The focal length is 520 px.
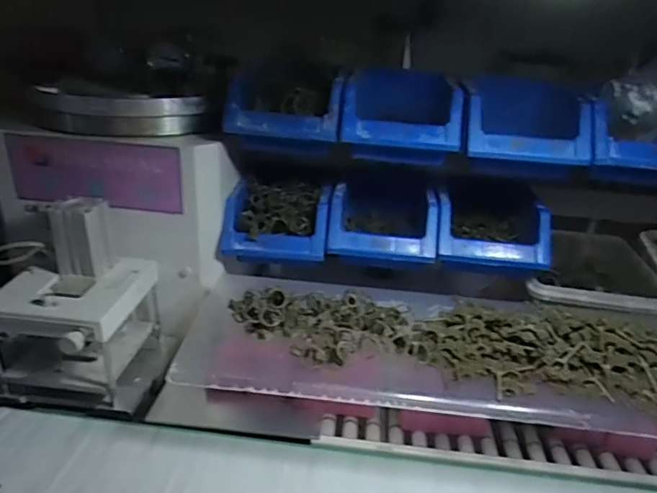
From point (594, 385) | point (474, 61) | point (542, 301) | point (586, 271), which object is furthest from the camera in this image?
point (474, 61)

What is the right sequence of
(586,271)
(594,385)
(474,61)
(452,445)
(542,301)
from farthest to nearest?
(474,61) → (586,271) → (542,301) → (452,445) → (594,385)

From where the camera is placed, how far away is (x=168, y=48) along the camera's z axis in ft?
1.980

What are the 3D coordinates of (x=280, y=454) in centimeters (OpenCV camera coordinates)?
(-4.4, 19.1, 47.7)

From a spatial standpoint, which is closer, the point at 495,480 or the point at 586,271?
the point at 495,480

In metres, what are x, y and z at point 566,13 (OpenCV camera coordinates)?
(0.305, -0.299, 0.664)

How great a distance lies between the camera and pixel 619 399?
0.441 metres

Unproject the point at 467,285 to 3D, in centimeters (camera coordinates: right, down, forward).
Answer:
(22.5, 6.3, 83.7)

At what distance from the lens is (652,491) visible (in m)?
0.468

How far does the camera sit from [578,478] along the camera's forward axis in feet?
1.564

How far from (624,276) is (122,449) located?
0.622m

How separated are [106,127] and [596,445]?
0.637 metres

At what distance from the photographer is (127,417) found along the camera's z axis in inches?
20.62

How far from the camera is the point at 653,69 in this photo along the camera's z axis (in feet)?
1.691

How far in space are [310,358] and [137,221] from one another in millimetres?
267

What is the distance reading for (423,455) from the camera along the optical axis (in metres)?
0.493

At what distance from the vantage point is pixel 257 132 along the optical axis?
0.547m

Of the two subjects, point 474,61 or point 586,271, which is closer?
point 586,271

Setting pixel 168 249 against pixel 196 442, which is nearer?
pixel 196 442

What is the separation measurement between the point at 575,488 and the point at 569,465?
40 millimetres

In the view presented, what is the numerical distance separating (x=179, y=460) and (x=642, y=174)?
545mm

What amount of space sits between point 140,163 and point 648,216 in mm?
707

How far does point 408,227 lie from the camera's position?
68.0cm
